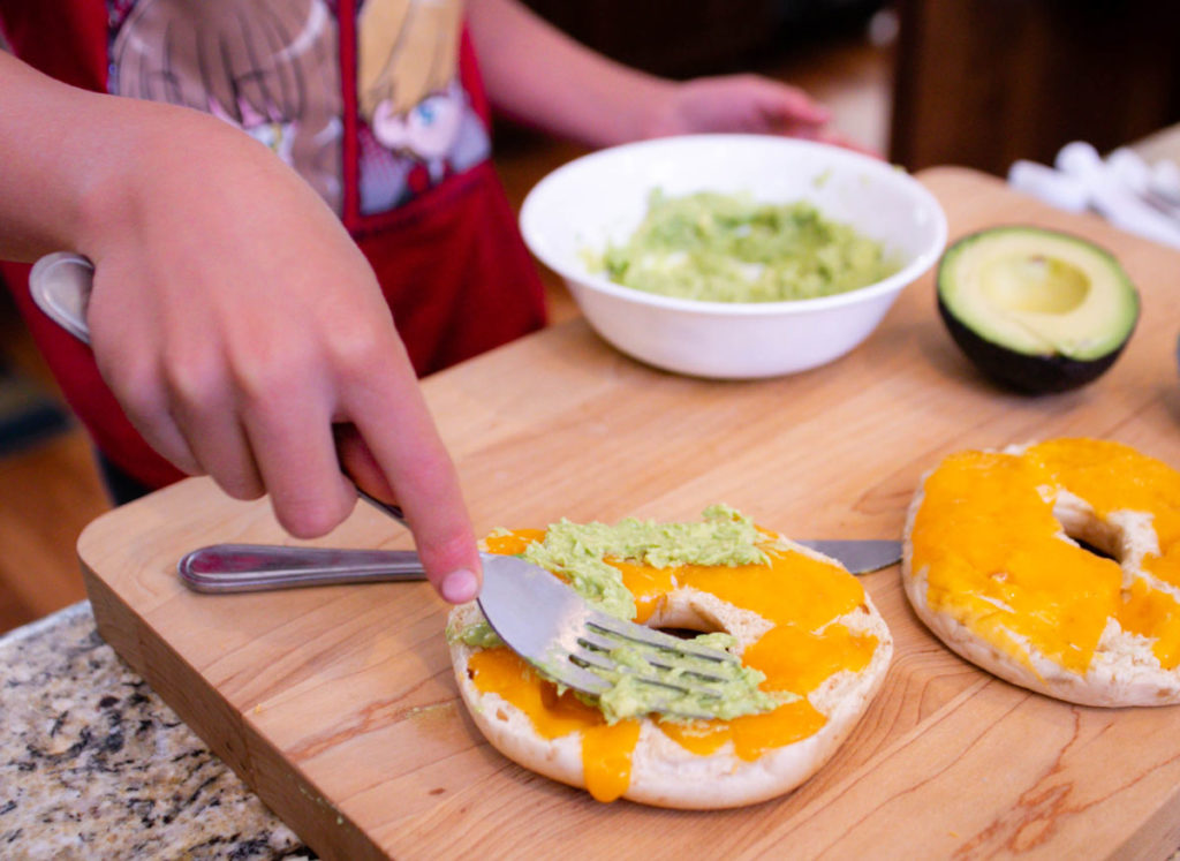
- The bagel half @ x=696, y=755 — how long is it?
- 4.3 inches.
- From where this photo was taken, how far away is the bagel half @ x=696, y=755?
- 16.2 inches.
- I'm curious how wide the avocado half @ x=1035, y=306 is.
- 2.7 inches.
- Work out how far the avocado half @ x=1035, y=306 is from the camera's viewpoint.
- 23.4 inches.
